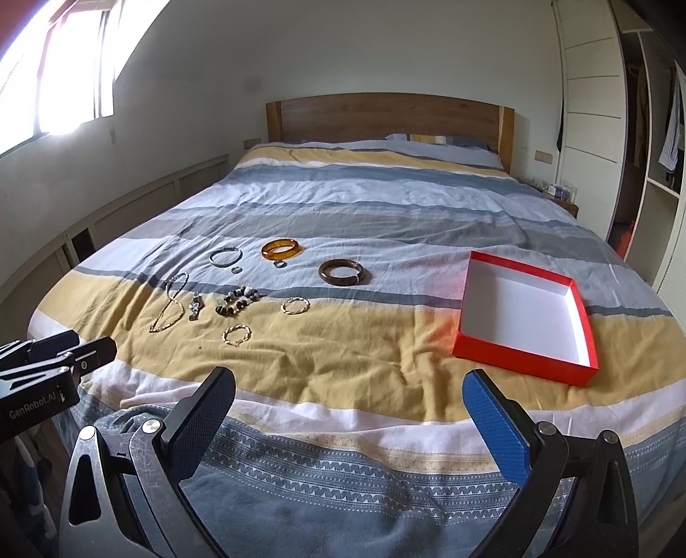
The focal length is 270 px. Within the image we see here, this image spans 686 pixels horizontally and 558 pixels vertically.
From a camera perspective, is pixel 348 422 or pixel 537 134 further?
pixel 537 134

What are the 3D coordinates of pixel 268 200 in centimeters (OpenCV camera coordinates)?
(-24.6, -25.9, 83.5)

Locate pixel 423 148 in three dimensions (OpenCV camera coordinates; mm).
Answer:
(500, -825, 1490)

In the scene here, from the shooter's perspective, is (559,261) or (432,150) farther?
(432,150)

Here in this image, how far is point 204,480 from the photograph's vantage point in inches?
6.25

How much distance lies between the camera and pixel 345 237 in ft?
1.828

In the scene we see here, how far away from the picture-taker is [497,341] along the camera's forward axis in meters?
0.301

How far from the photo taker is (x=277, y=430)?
0.207 metres

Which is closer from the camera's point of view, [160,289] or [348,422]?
[348,422]

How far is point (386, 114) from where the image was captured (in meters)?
1.627

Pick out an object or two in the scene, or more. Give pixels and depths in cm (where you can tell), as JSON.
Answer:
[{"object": "beaded bracelet", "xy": [237, 301]}, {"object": "gold chain necklace", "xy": [170, 309]}, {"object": "dark brown bangle", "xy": [341, 271]}, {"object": "amber bangle", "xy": [280, 249]}, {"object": "empty red box", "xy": [523, 318], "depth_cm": 32.9}, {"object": "white wardrobe", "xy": [591, 127]}]

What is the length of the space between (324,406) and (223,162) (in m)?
2.356

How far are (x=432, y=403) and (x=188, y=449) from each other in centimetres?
23.4

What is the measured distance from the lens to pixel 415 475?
0.565 ft

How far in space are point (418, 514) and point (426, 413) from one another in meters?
0.106

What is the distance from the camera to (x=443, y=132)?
1598 mm

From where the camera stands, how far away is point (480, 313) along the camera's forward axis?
347mm

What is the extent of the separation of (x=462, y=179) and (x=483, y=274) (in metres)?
0.858
